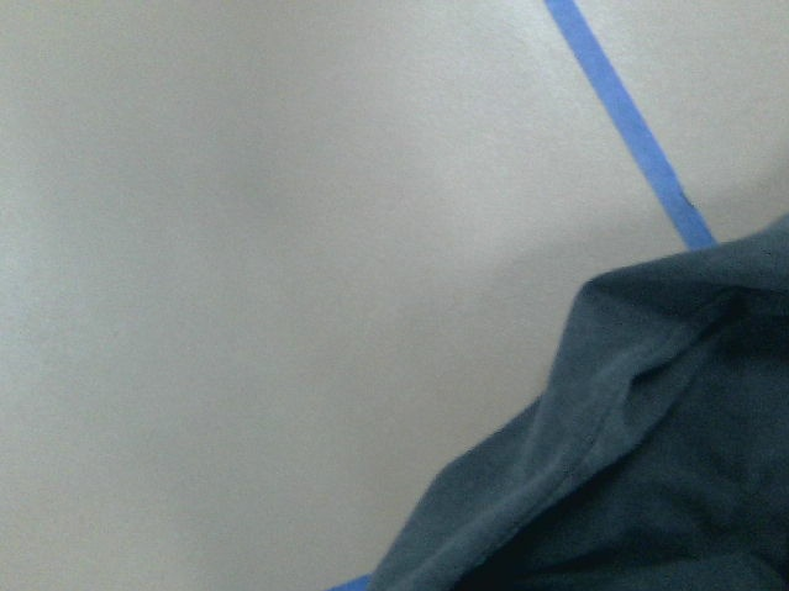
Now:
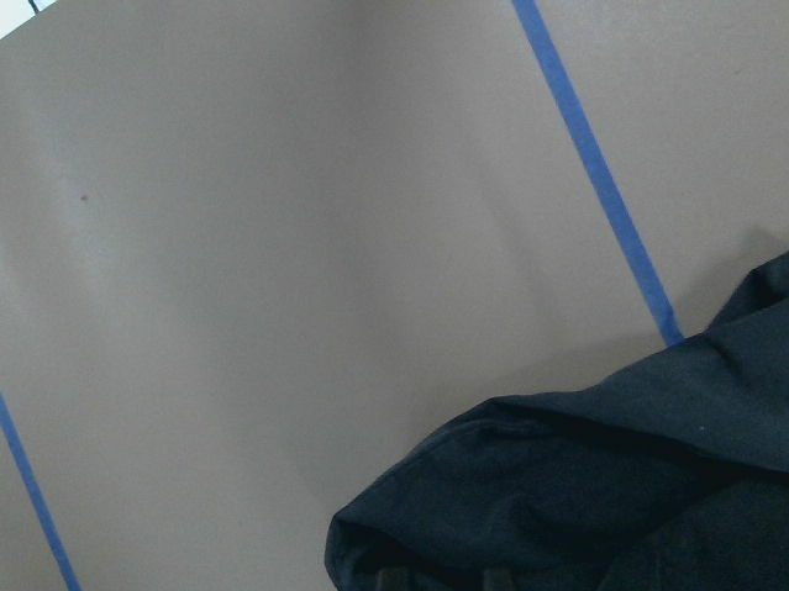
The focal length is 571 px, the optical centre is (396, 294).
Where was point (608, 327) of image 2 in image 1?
[590, 200]
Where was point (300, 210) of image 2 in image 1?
[192, 81]
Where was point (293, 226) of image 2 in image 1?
[182, 101]
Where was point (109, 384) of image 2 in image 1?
out of view
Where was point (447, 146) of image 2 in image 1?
out of view
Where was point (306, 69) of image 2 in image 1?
out of view
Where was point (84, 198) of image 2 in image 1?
out of view
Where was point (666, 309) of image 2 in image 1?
[664, 171]
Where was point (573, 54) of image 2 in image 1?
out of view
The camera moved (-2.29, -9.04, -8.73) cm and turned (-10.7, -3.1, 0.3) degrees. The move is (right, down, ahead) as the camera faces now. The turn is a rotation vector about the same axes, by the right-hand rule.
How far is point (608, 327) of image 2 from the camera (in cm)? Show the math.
Match in image 1: (590, 200)
Lens distortion: small
Corrected for the turn = (590, 200) rotated by (10.7, 3.1, -0.3) degrees = (635, 81)
Disparity in y = 81 - 327 = -246 px
Pixels from centre = 81 - 294 = -213 px
Depth = (focal length * move down - pixels from centre * move ahead) / disparity = (571 * (-9.04) - (-213) * (-8.73)) / (-246) = (-5161.84 - 1859.49) / (-246) = -7021.33 / (-246) = 28.5 cm
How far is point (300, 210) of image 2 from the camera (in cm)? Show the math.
Match in image 1: (192, 81)
Lens distortion: small
Corrected for the turn = (192, 81) rotated by (10.7, 3.1, -0.3) degrees = (208, -45)
Disparity in y = -45 - 210 = -255 px
Pixels from centre = -45 - 294 = -339 px
Depth = (focal length * move down - pixels from centre * move ahead) / disparity = (571 * (-9.04) - (-339) * (-8.73)) / (-255) = (-5161.84 - 2959.47) / (-255) = -8121.31 / (-255) = 31.8 cm
